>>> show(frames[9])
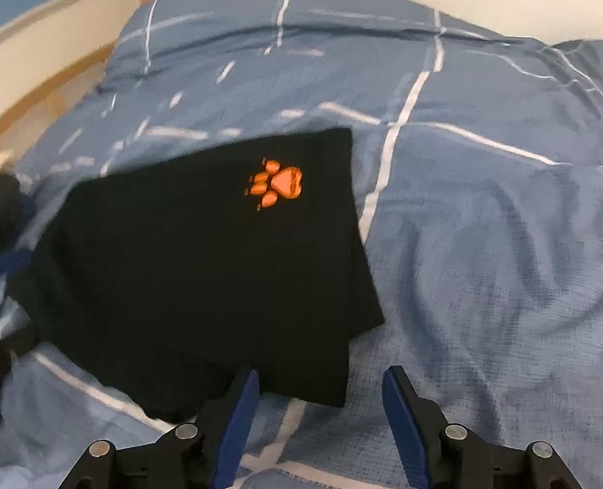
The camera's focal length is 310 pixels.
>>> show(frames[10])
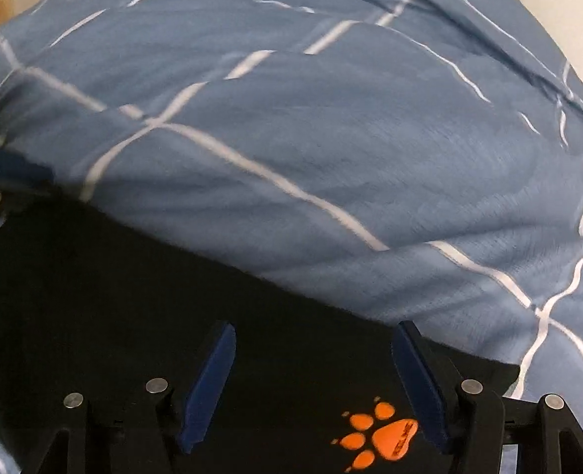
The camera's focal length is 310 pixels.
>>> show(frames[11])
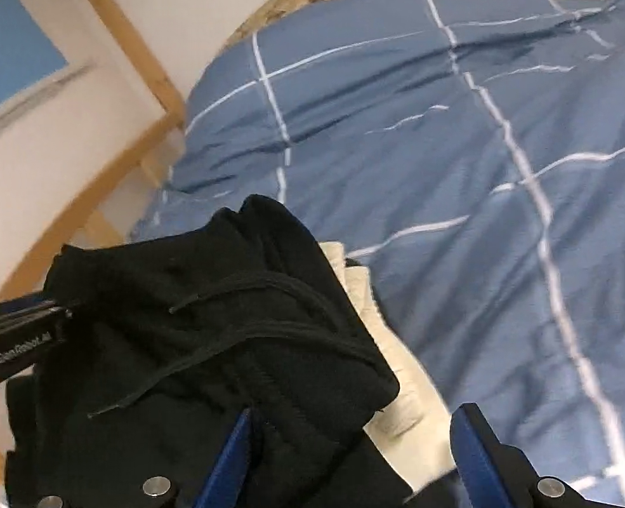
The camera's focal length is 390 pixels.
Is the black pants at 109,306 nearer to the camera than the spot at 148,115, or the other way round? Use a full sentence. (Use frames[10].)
Of the spot at 148,115 and the black pants at 109,306, the shallower in depth is the black pants at 109,306.

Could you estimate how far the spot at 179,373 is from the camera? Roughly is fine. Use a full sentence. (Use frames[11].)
The spot at 179,373 appears at a camera distance of 146 millimetres.

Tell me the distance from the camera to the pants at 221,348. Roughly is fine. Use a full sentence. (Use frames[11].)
Along the camera's viewing axis, the pants at 221,348 are 140 millimetres out.

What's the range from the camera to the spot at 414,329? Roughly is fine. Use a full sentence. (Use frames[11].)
The camera sees the spot at 414,329 at a depth of 297 millimetres.

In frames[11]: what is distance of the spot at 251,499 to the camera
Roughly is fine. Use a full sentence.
Along the camera's viewing axis, the spot at 251,499 is 108 millimetres out.

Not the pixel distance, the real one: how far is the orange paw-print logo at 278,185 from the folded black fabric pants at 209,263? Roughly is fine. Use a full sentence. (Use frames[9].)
In the real scene, the orange paw-print logo at 278,185 and the folded black fabric pants at 209,263 are separated by 78 millimetres, point to point.

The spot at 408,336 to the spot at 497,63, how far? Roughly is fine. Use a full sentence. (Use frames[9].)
The straight-line distance between the spot at 408,336 and the spot at 497,63 is 451 millimetres.

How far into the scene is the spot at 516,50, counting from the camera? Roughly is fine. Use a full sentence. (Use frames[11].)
The spot at 516,50 sits 600 millimetres from the camera.

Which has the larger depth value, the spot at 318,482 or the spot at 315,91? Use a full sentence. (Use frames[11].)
Between the spot at 318,482 and the spot at 315,91, the greater distance from the camera belongs to the spot at 315,91.

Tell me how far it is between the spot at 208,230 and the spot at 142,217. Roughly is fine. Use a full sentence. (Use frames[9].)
distance from the spot at 208,230 to the spot at 142,217 is roughly 72 millimetres

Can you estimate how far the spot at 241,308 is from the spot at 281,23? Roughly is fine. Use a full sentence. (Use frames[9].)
The spot at 281,23 and the spot at 241,308 sit about 622 millimetres from each other.

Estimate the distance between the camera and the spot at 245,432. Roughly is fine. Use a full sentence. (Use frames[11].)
Measured from the camera, the spot at 245,432 is 102 millimetres away.

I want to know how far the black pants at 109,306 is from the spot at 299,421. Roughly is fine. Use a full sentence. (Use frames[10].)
The black pants at 109,306 and the spot at 299,421 are 113 millimetres apart.

